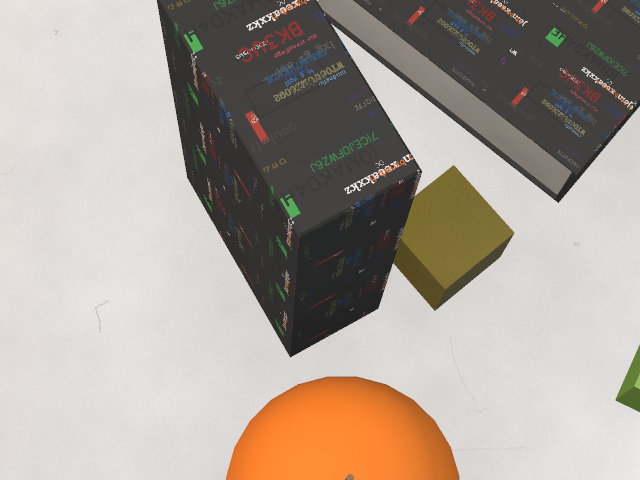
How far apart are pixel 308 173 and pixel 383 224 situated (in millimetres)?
44

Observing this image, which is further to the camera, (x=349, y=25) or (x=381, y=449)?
(x=349, y=25)

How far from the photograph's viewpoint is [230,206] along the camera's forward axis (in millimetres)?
493

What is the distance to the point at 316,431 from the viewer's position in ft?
1.556

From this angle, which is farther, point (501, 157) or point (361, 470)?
point (501, 157)

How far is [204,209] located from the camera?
0.569 meters

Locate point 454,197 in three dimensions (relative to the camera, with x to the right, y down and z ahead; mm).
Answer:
(50, -16, 538)

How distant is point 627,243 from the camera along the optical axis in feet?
1.874

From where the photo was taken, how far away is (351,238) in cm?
42.7

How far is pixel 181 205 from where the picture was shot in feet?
1.867

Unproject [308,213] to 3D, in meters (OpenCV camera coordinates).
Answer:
(-0.003, -0.007, 0.394)

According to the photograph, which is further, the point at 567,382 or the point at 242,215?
the point at 567,382

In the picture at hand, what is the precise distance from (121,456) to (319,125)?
7.67 inches

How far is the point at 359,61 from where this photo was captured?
0.589 m

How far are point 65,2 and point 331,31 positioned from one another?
0.215m

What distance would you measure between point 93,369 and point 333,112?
193 mm

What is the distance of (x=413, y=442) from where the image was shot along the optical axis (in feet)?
1.568
